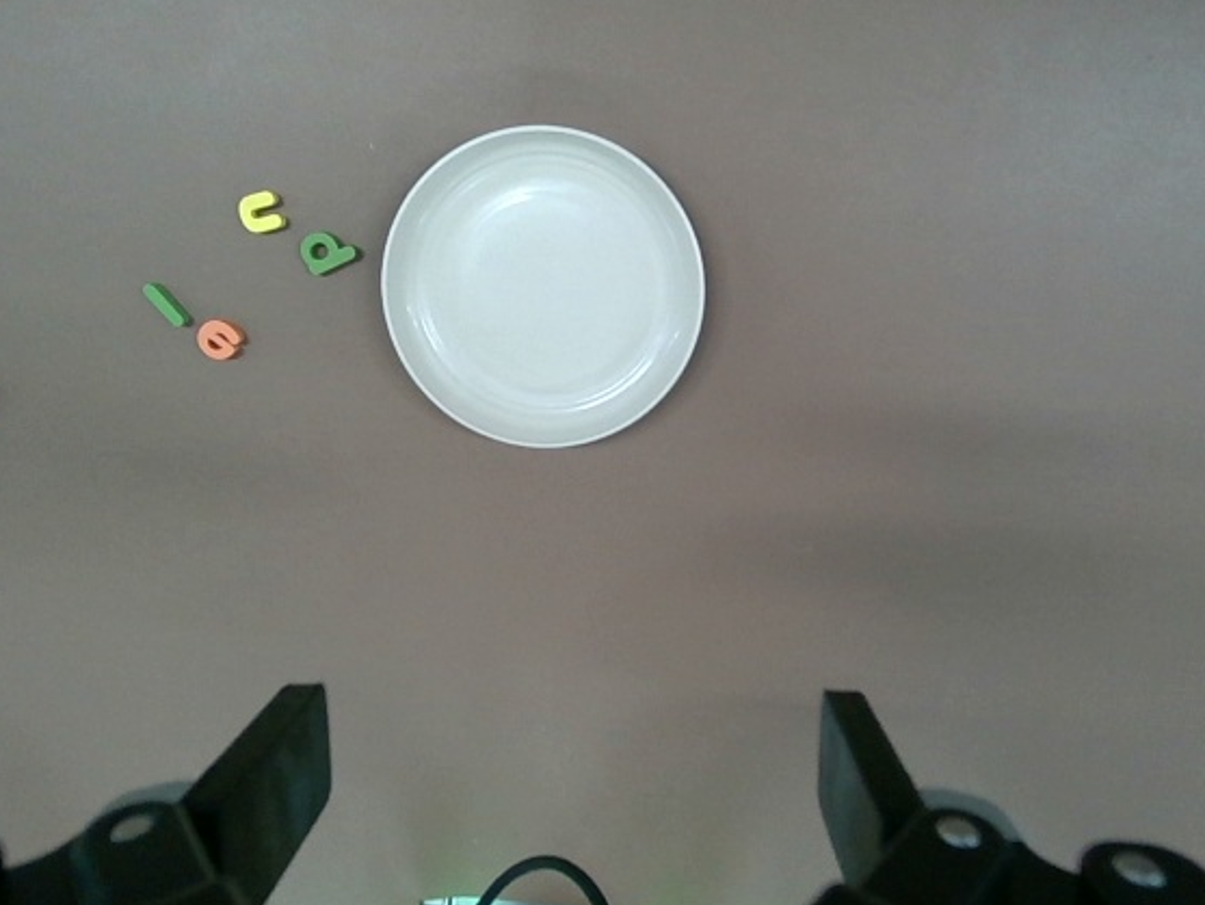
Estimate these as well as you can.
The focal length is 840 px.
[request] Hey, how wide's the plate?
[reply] 20.0 centimeters.
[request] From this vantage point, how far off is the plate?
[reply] 53.1 centimeters.
